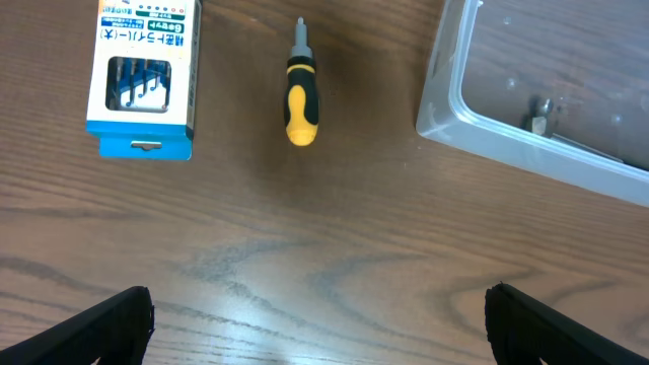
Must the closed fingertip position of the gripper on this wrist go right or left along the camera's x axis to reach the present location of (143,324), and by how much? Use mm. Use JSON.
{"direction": "left", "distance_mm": 50}

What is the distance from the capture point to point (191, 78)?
0.28 metres

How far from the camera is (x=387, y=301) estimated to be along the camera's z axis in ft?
0.97

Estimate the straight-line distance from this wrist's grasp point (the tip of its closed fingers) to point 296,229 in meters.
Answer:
0.20

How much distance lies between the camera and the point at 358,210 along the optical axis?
298 millimetres

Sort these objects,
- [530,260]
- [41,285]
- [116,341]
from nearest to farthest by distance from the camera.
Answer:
1. [116,341]
2. [41,285]
3. [530,260]

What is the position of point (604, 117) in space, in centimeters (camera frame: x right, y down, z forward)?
(28.6, -6.8, 33.5)

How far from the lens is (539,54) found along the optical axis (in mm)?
332

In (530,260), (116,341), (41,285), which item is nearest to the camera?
(116,341)

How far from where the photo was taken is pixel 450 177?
0.31m

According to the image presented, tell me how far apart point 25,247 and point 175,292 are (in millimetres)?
124

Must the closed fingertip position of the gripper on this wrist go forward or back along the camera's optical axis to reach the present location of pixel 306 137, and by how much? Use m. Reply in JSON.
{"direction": "forward", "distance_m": 0.176}

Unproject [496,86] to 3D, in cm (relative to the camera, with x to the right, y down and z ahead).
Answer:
(16.7, -9.5, 32.4)

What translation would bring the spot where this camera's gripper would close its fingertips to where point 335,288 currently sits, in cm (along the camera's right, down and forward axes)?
(0.8, 5.9, 19.5)

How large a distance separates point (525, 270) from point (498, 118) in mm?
149

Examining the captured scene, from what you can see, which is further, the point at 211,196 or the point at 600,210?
the point at 600,210

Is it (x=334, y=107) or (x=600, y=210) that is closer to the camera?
(x=334, y=107)

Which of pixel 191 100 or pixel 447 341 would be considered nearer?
pixel 191 100

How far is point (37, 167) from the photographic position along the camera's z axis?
270 millimetres

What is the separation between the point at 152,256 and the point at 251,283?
86 mm

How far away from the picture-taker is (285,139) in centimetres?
29.6

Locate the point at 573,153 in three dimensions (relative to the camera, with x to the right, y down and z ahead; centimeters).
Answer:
(16.7, -2.0, 22.2)

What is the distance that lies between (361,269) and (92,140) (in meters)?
0.26

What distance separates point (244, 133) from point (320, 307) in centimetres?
16.7

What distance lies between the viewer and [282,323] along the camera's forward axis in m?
0.28

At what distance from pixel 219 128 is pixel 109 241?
13.2cm

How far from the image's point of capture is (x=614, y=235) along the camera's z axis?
327 millimetres
